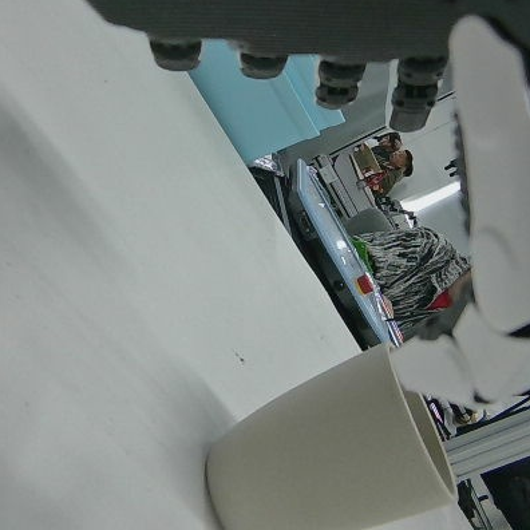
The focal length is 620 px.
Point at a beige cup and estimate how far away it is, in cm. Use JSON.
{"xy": [345, 455], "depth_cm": 26.9}
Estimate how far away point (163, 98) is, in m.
0.521
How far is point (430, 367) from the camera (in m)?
0.143
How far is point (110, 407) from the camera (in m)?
0.259
